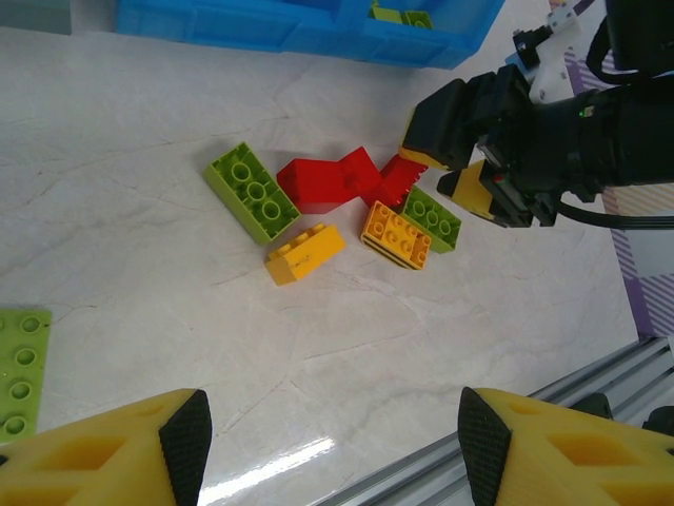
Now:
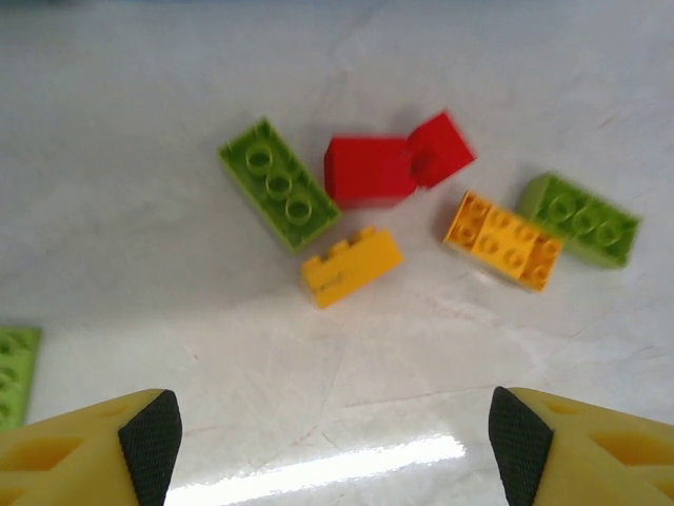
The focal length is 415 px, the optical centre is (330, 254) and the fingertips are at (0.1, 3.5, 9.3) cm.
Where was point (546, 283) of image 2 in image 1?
[424, 263]
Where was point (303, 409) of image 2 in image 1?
[276, 363]
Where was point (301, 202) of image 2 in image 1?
[273, 206]
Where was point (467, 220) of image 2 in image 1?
[377, 220]
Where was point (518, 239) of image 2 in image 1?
[408, 234]
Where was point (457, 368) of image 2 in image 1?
[374, 325]
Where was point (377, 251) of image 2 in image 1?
[329, 239]
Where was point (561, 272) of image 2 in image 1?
[428, 255]
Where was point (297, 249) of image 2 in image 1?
[271, 240]
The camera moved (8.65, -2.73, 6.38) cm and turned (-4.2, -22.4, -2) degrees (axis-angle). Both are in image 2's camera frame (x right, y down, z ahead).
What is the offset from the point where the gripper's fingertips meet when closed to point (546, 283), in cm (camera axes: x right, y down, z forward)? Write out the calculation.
Same point in image 1: (424, 263)
Lens distortion: small
Without the rotation = (424, 263) rotated by (4.2, 22.4, 2) degrees = (623, 238)
Disparity in x = 623 − 546 = 77 px
Pixels from centre = 623 − 330 = 293 px
Depth = (focal length × move right − pixels from centre × move ahead) ÷ disparity = (415 × 8.65 − 293 × 6.38) ÷ 77 = (3589.75 − 1869.34) ÷ 77 = 1720.41 ÷ 77 = 22.3 cm
Right of the camera = (x − centre x) × depth ÷ focal length = (546 − 330) × 22.3 ÷ 415 = 11.6 cm
Down from the camera = (y − centre y) × depth ÷ focal length = (283 − 254) × 22.3 ÷ 415 = 1.6 cm
Offset = (right, down, depth) − fingertips = (11.6, 1.6, 22.3) − (0.1, 3.5, 9.3) = (11.5, -1.9, 13.0) cm
Between the fingers? no
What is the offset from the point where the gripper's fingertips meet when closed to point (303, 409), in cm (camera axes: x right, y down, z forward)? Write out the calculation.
Same point in image 1: (276, 363)
Lens distortion: small
Without the rotation = (276, 363) rotated by (4.2, 22.4, 2) degrees = (437, 334)
Disparity in x = 437 − 303 = 134 px
Pixels from centre = 437 − 330 = 107 px
Depth = (focal length × move right − pixels from centre × move ahead) ÷ disparity = (415 × 8.65 − 107 × 6.38) ÷ 134 = (3589.75 − 682.66) ÷ 134 = 2907.09 ÷ 134 = 21.7 cm
Right of the camera = (x − centre x) × depth ÷ focal length = (303 − 330) × 21.7 ÷ 415 = -1.4 cm
Down from the camera = (y − centre y) × depth ÷ focal length = (409 − 254) × 21.7 ÷ 415 = 8.1 cm
Offset = (right, down, depth) − fingertips = (-1.4, 8.1, 21.7) − (0.1, 3.5, 9.3) = (-1.5, 4.6, 12.4) cm
Between the fingers? no
